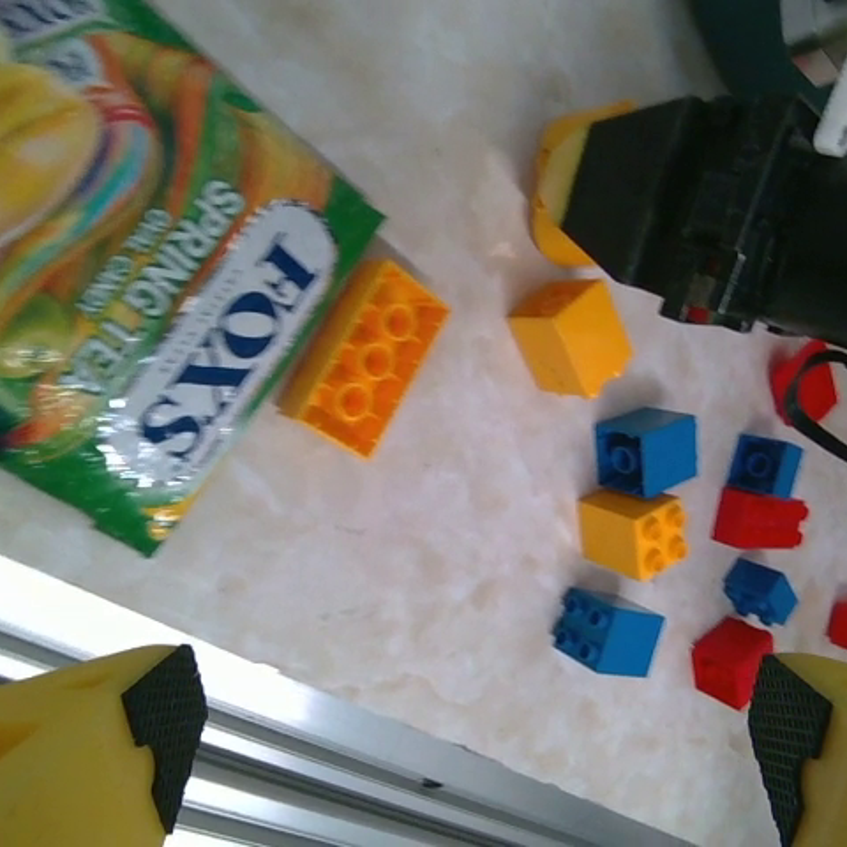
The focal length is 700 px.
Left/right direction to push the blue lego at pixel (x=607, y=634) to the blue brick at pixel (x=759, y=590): right.
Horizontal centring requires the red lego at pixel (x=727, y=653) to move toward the left.
